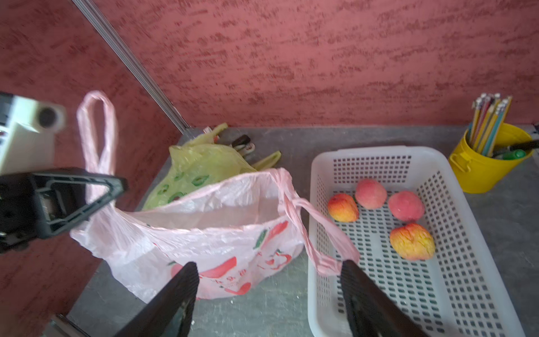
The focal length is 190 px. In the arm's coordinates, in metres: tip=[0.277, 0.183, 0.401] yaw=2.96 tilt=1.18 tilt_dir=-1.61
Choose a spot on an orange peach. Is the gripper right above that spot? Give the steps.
Orange peach: pixel (343, 208)
Where the gripper would land: (323, 315)
Gap right in the image ≈ 0.075 m
Gap up in the image ≈ 0.178 m
Image right, in the arm's axes = (cos(yaw), sin(yaw)) = (cos(2.96), sin(2.96)) = (-0.984, 0.181)
Image up, in the arm's axes = (-sin(yaw), cos(yaw)) = (-0.181, -0.984)
Move = gap right × image right + gap up × image up = 0.075 × (-0.984, 0.181) + 0.178 × (-0.181, -0.984) = (-0.106, -0.162) m
New position = tip + move = (0.277, 0.183) + (-0.106, -0.162) = (0.171, 0.021) m
Length of the move = √((-0.106)² + (-0.162)²) = 0.194 m
Lined up (within 0.02 m)? 0.194 ≥ 0.02, so no
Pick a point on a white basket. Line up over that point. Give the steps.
White basket: pixel (379, 152)
Where the gripper would land: (323, 315)
Gap right in the image ≈ 0.177 m
Gap up in the image ≈ 0.277 m
Image right, in the arm's axes = (cos(yaw), sin(yaw)) = (cos(2.96), sin(2.96)) = (-0.984, 0.181)
Image up, in the arm's axes = (-sin(yaw), cos(yaw)) = (-0.181, -0.984)
Move = gap right × image right + gap up × image up = 0.177 × (-0.984, 0.181) + 0.277 × (-0.181, -0.984) = (-0.224, -0.241) m
New position = tip + move = (0.277, 0.183) + (-0.224, -0.241) = (0.053, -0.058) m
Length of the move = √((-0.224)² + (-0.241)²) = 0.329 m
Lined up already (within 0.02 m)? 0.329 ≥ 0.02, so no
